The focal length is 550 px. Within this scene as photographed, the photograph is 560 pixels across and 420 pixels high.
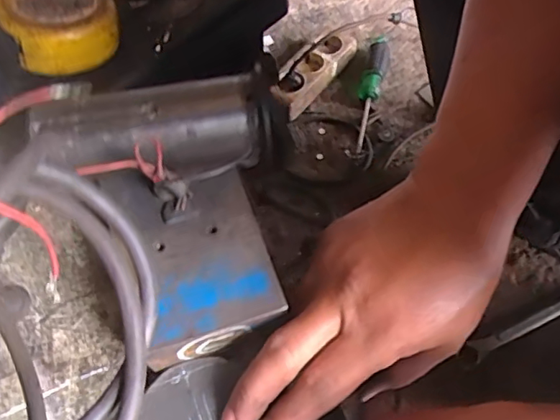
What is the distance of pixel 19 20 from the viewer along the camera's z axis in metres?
0.324

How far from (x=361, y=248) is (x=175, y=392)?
0.421ft

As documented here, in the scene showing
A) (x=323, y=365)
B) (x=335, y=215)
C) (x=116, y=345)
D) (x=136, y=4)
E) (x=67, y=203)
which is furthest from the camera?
(x=335, y=215)

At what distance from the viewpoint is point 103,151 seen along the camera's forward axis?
11.46 inches

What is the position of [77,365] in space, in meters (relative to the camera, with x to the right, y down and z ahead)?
(-0.121, 0.093, 0.322)

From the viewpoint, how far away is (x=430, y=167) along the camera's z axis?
0.299m

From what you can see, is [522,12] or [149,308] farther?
[522,12]

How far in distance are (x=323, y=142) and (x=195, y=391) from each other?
0.504 metres

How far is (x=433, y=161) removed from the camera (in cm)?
30.0

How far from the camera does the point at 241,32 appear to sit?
41.2 cm

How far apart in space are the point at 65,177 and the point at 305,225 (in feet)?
1.624

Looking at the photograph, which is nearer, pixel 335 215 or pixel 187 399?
pixel 187 399

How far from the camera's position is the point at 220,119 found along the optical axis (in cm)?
30.1

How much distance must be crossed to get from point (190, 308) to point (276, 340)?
4.9 cm

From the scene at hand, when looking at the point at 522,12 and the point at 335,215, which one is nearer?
the point at 522,12

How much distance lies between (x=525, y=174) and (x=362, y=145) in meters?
0.450

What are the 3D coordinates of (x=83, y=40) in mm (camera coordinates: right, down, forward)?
(-123, -106, 339)

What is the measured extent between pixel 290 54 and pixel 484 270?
0.575m

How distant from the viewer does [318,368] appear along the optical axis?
27.4 centimetres

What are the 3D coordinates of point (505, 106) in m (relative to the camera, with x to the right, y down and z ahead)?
(0.119, -0.055, 0.299)

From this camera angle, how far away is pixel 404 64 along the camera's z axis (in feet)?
2.681

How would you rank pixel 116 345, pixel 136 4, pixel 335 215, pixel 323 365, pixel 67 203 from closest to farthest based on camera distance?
1. pixel 67 203
2. pixel 323 365
3. pixel 116 345
4. pixel 136 4
5. pixel 335 215

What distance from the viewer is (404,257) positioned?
10.79 inches
